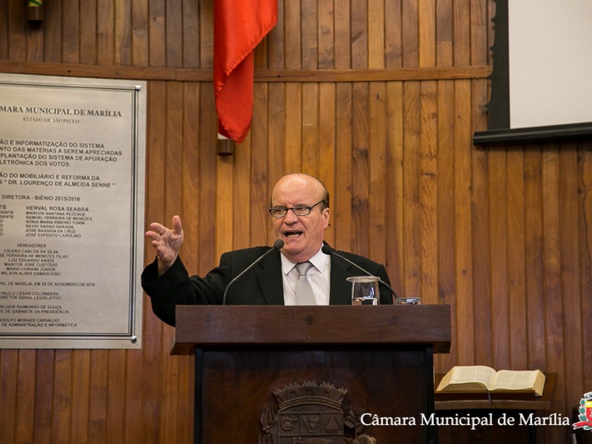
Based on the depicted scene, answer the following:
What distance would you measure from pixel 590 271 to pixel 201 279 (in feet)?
7.60

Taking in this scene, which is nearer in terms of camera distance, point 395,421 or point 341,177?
point 395,421

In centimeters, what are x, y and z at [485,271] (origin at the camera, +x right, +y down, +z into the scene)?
(103, 27, 474)

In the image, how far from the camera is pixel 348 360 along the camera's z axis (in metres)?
2.57

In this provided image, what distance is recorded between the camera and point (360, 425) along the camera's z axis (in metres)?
2.51

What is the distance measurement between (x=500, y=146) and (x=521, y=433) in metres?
1.57

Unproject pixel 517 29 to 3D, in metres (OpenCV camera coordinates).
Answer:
(1.23, -1.07, 4.83)

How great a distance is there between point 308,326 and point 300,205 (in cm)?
106

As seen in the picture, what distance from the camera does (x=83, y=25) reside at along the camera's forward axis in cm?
481

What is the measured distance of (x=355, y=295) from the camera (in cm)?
281

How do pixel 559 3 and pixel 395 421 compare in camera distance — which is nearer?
pixel 395 421

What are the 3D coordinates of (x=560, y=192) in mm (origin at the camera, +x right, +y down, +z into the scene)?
(1449, -164, 4741)

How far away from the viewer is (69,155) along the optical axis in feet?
15.6

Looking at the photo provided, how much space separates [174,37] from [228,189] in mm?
911

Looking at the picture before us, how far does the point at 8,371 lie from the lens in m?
4.54

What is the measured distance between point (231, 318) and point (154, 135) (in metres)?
2.50

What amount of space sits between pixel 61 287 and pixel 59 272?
81 mm

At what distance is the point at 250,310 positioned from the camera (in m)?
2.51

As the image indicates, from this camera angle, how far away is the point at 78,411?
4.57m

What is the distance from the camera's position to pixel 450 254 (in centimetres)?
477

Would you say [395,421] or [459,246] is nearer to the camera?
[395,421]
